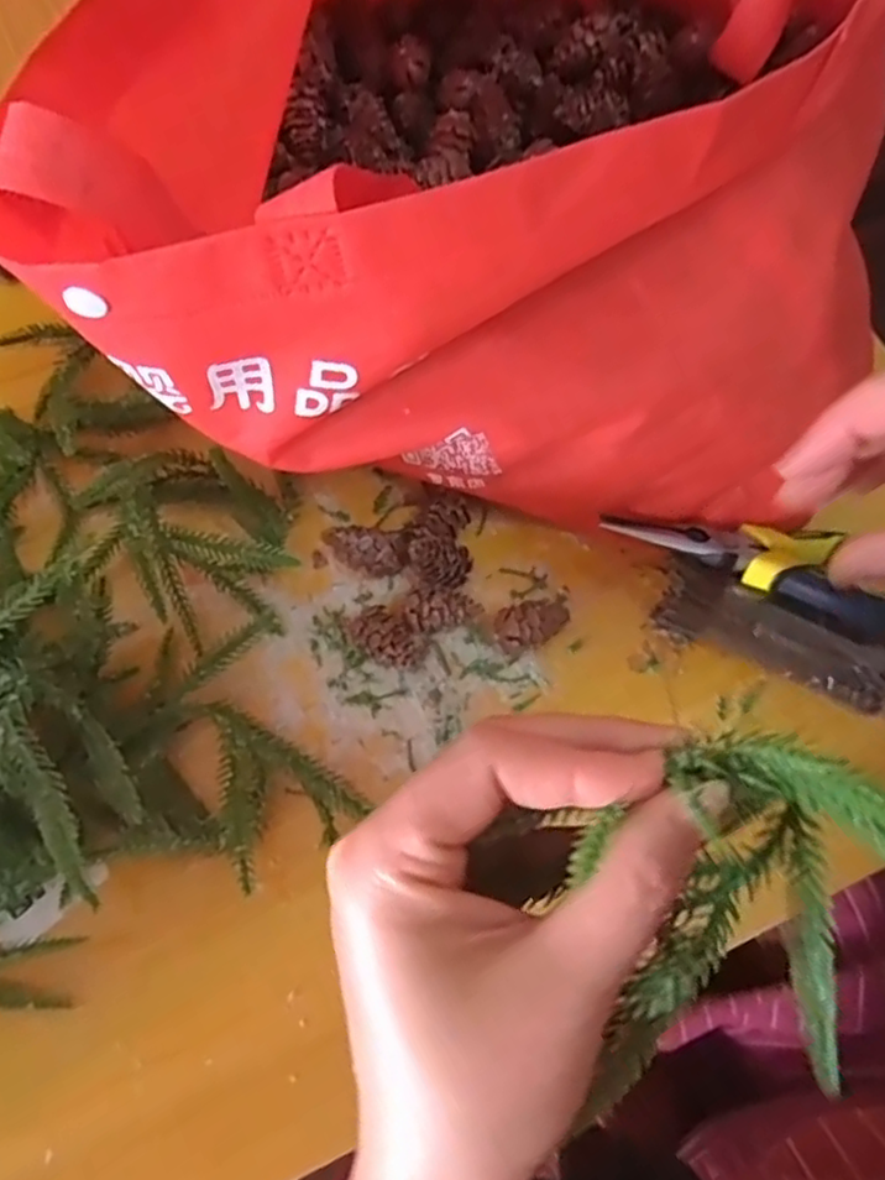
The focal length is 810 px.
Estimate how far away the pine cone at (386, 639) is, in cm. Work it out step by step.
Opposite edges: (350, 638), (423, 638)
Actual span ≈ 3.3 cm
Span in pixels = 423 - 350 = 73 px
Depth = focal length × actual span / span in pixels = 810 × 3.3 / 73 = 36.6 cm
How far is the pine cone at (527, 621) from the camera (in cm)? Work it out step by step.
Opposite edges: (495, 634), (569, 612)
Actual span ≈ 3.6 cm
Span in pixels = √((569 - 495)² + (634 - 612)²) = 77 px
Depth = focal length × actual span / span in pixels = 810 × 3.6 / 77 = 37.9 cm
